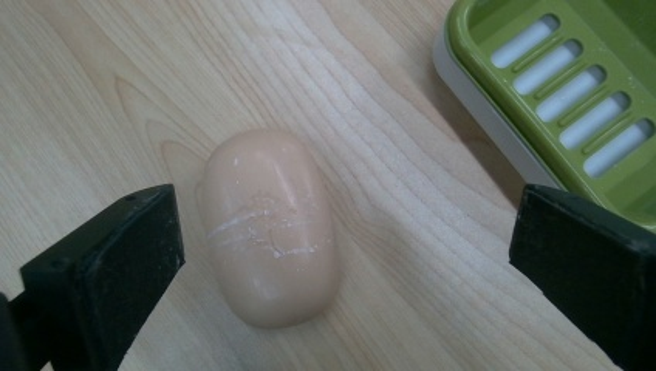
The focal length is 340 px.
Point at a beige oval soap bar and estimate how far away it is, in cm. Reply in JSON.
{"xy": [265, 211], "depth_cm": 14.4}
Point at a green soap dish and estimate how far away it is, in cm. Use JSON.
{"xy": [545, 62], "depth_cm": 16.9}
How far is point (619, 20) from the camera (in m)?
0.16
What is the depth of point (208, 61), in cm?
18.1
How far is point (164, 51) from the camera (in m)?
0.18
